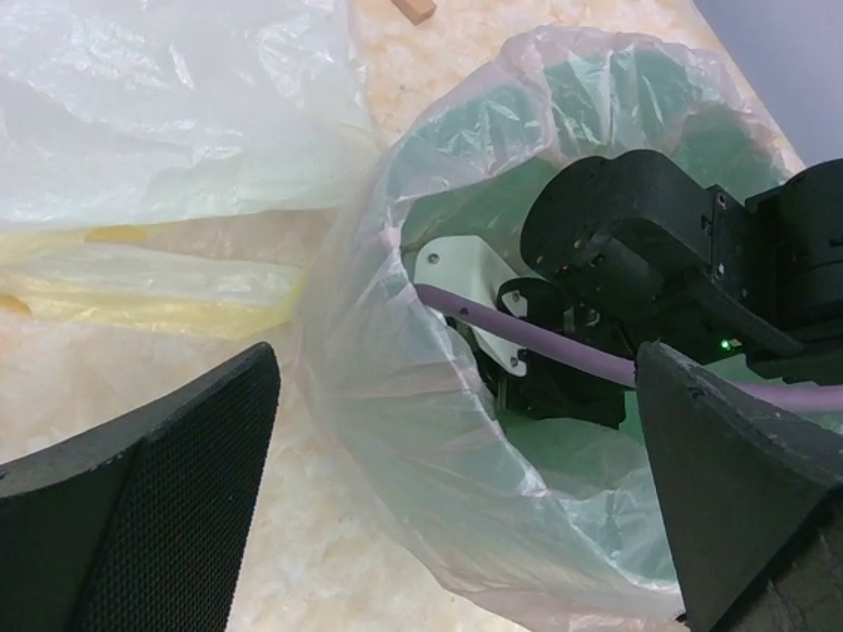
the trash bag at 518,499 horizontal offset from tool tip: Right 0.8 inches.
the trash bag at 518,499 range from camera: 8.5 inches.
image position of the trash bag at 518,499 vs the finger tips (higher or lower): Lower.
